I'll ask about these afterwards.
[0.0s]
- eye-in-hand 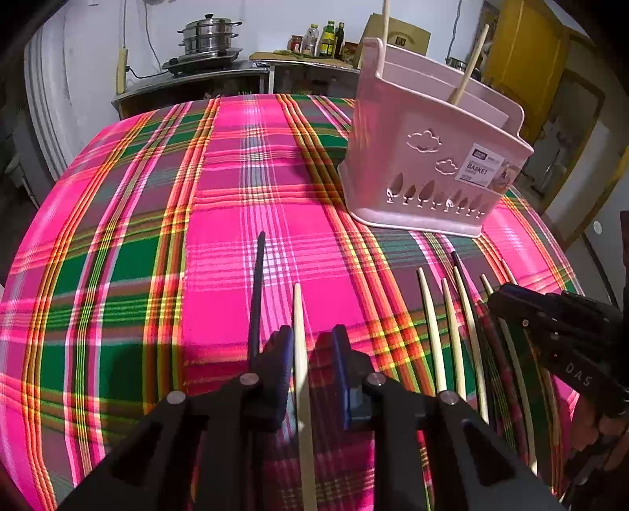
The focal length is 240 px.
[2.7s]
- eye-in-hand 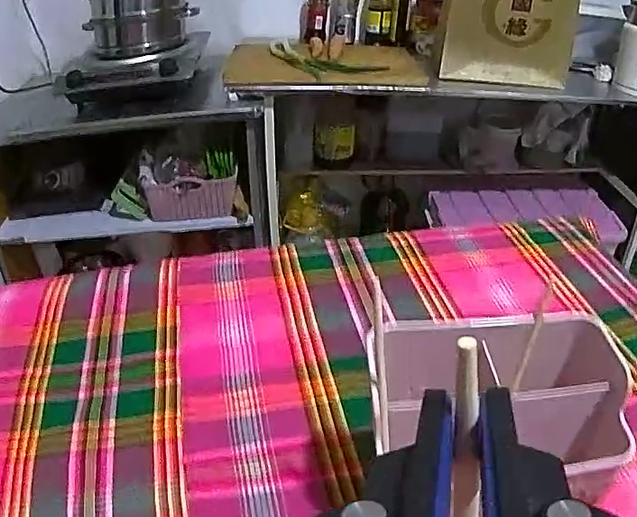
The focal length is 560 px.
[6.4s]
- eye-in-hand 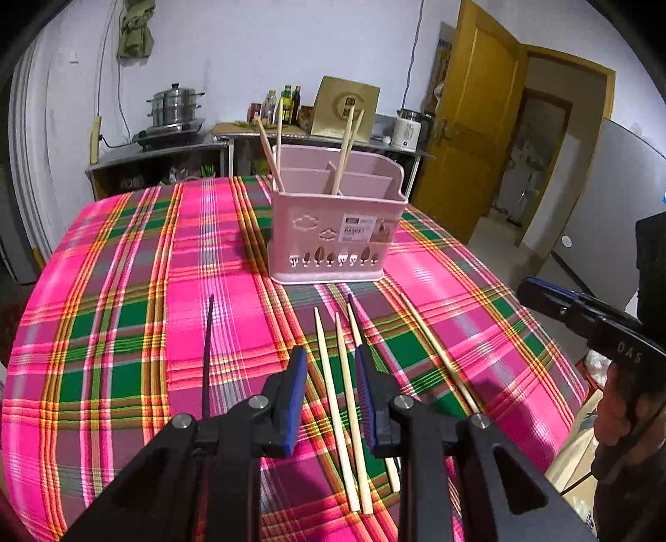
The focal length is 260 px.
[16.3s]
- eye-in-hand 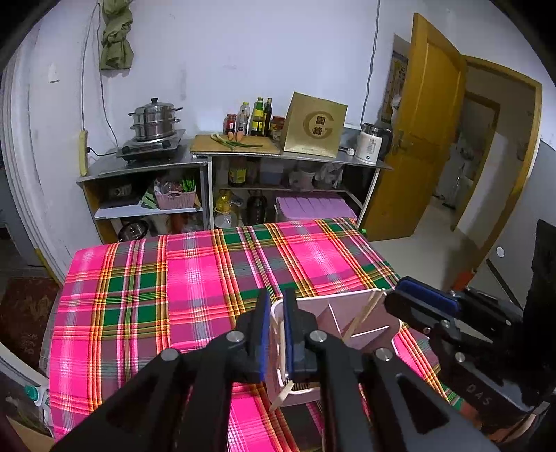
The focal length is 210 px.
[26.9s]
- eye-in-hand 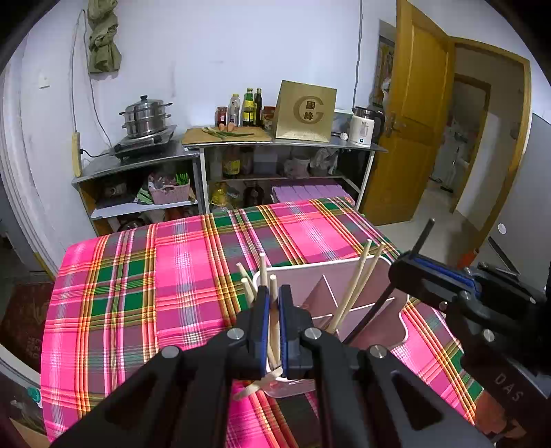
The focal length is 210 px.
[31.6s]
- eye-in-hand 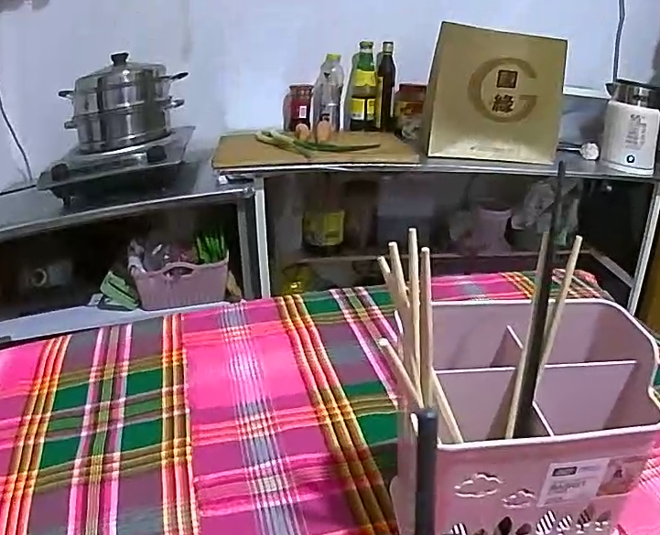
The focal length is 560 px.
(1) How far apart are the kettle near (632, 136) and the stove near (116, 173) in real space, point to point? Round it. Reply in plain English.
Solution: Around 47 in, point to point.
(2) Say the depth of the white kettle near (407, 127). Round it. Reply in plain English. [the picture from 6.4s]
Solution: Roughly 44 in from the viewpoint.
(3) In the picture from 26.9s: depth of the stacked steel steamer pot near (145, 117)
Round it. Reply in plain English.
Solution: Looks like 32 in.
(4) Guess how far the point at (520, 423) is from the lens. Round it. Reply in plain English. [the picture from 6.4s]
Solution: Close to 7 in.
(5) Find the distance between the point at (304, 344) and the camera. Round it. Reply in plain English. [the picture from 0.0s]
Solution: About 5 in from the camera.
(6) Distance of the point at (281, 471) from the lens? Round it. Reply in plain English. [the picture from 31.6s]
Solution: Looks like 15 in.
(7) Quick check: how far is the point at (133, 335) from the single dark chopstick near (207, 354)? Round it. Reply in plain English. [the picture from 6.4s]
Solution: It's about 3 in.
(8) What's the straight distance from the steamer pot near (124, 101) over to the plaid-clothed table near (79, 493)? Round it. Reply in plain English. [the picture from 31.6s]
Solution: About 41 in.
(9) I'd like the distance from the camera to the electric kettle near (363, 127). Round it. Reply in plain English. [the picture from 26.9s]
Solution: 40 in, roughly.
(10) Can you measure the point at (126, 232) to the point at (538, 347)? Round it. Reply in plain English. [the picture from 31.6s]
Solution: The distance is about 47 in.
